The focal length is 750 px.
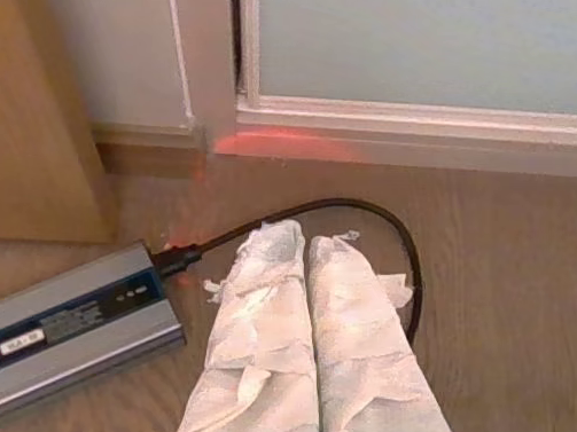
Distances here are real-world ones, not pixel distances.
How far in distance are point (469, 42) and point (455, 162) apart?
16.5 cm

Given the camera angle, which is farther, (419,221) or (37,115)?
(419,221)

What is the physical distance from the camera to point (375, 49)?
76.0cm

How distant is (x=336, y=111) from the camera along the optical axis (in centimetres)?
82.8

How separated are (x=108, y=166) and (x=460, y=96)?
0.40 m

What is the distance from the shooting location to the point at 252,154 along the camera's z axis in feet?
2.87

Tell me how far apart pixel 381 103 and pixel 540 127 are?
6.73 inches

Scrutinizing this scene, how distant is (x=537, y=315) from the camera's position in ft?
2.61

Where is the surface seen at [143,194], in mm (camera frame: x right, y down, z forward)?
(-168, -25, 853)

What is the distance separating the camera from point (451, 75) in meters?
0.79

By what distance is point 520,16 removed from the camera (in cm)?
71.3

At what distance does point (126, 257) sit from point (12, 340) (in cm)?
14.2

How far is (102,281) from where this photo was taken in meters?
0.74

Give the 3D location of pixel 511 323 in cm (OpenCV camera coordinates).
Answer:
(23.0, 11.4, 79.1)

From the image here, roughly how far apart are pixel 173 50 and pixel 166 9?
0.06 meters

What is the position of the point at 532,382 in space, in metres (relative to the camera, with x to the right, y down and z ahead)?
(0.245, 0.169, 0.761)

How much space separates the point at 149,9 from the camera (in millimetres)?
683

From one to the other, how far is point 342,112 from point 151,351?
1.076 feet

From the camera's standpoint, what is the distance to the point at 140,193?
853 millimetres

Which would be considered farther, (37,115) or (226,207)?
(226,207)

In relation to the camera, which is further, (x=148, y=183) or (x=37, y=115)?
(x=148, y=183)
